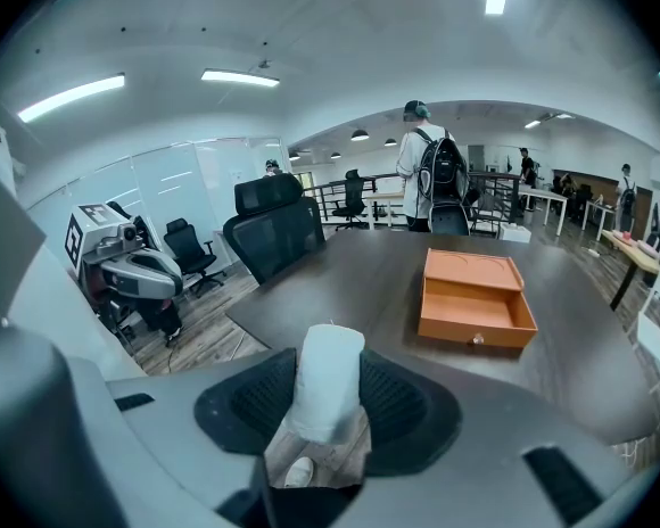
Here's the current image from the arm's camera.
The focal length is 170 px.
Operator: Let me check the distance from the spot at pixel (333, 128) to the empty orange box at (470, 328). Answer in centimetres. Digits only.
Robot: 421.4
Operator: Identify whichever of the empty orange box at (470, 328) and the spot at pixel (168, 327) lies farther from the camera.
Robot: spot at pixel (168, 327)
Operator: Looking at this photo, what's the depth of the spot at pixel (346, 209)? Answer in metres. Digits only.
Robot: 3.425
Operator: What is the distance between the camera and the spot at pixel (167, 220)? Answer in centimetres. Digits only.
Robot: 217.3
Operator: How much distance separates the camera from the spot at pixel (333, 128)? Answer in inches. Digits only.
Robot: 124.6
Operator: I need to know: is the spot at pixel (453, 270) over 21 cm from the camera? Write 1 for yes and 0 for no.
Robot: 1
